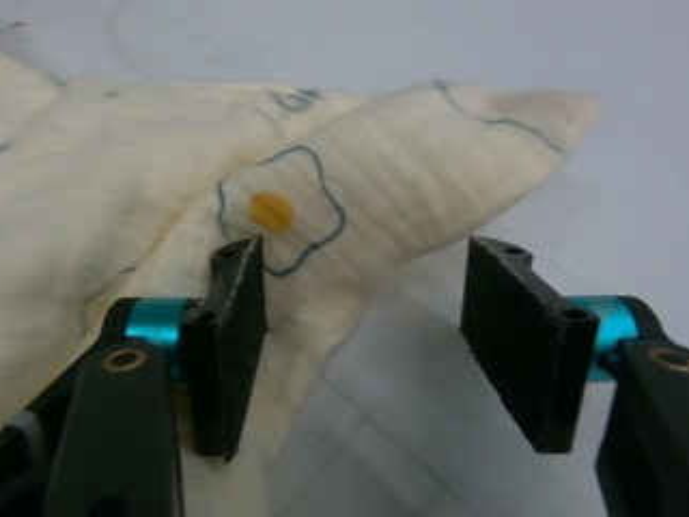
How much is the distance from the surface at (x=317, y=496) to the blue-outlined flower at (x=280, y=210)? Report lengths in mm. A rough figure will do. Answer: 58 millimeters.
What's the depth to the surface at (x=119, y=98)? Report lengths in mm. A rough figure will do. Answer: 133 millimeters.
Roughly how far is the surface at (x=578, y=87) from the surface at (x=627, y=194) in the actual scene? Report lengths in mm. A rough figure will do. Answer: 41 millimeters.
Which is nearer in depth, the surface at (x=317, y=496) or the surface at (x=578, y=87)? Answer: The surface at (x=317, y=496).
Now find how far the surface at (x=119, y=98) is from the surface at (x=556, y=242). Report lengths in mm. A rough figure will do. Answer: 128 millimeters.
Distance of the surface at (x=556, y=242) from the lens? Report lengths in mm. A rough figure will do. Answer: 122 millimeters.
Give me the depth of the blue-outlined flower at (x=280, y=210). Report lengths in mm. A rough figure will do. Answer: 97 millimeters.
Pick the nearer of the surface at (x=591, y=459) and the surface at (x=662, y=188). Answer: The surface at (x=591, y=459).
